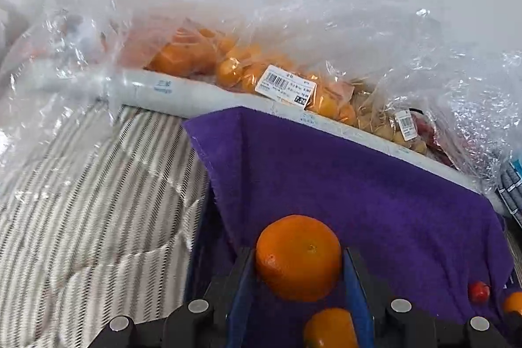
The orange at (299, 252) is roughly 1.4 inches across.
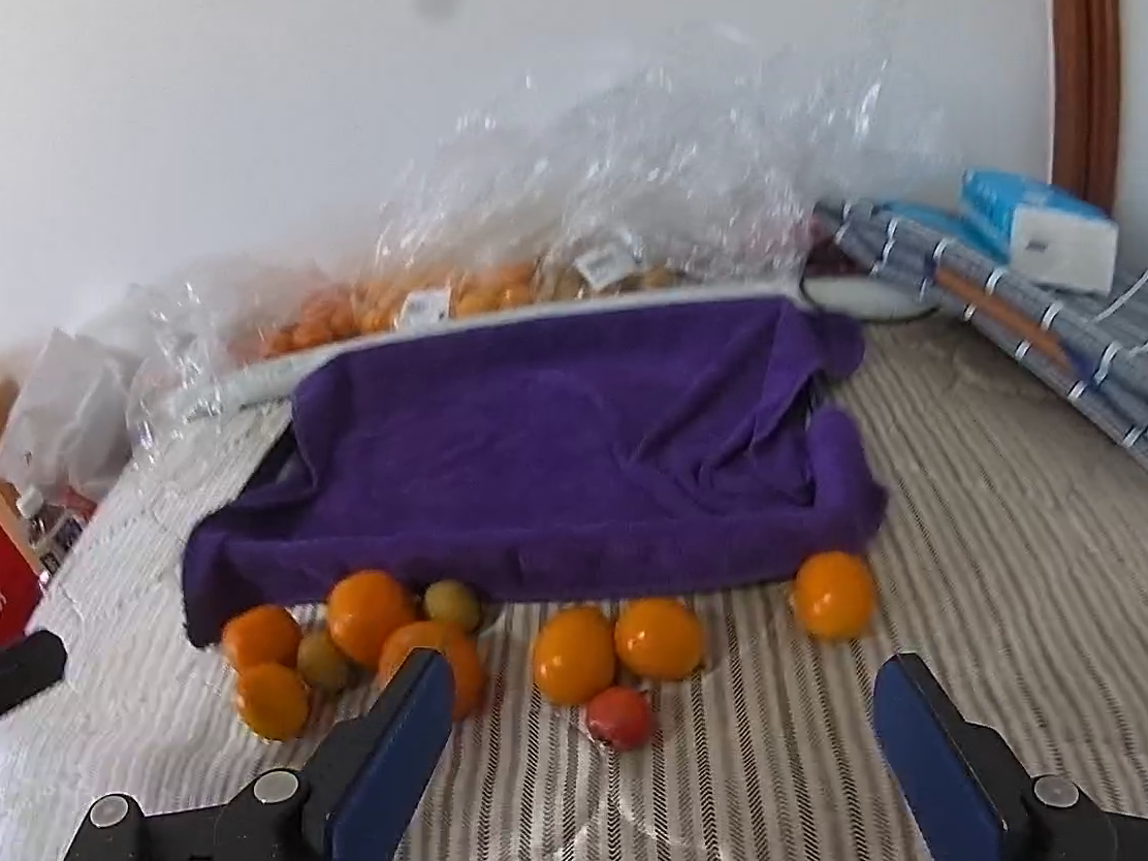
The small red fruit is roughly 1.0 inches across.
